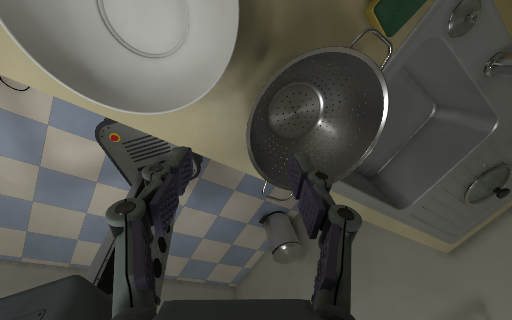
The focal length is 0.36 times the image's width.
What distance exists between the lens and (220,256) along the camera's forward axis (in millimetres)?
2008

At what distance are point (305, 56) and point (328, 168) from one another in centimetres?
22.4

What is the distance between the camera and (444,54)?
454mm

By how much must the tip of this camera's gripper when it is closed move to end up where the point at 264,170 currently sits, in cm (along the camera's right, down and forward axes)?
(2.5, 1.0, 21.1)

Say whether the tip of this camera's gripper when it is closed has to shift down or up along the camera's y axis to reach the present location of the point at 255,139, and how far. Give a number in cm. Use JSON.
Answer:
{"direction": "up", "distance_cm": 4.6}

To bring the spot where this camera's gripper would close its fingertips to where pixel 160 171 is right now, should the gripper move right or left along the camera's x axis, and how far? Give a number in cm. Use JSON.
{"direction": "left", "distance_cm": 4.3}

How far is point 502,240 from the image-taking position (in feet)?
2.746

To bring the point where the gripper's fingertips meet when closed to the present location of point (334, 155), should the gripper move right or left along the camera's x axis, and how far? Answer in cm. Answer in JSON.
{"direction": "right", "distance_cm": 17.1}

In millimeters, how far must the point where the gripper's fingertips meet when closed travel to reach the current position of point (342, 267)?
85

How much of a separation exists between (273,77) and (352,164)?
229 millimetres

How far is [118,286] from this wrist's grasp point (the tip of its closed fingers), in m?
0.088

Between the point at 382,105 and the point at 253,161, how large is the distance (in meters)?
0.229

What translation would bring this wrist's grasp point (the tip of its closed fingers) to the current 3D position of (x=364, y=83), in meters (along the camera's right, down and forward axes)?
(0.189, -0.135, 0.190)

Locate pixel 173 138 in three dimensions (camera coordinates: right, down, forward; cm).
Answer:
(-16.6, -4.3, 40.3)

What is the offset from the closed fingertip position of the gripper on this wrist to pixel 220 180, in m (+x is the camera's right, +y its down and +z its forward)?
(-0.265, 0.150, 1.408)

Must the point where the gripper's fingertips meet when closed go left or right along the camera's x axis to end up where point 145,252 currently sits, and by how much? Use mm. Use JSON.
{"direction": "left", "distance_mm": 29}

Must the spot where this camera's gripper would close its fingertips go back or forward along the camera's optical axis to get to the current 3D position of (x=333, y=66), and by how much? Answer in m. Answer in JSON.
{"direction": "forward", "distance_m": 0.192}

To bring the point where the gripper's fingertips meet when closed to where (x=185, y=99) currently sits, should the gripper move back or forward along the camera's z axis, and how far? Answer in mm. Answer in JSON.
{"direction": "forward", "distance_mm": 153}

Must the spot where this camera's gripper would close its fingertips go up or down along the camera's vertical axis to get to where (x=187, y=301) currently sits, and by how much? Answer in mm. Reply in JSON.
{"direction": "down", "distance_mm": 26}

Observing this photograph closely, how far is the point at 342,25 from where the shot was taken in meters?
0.363
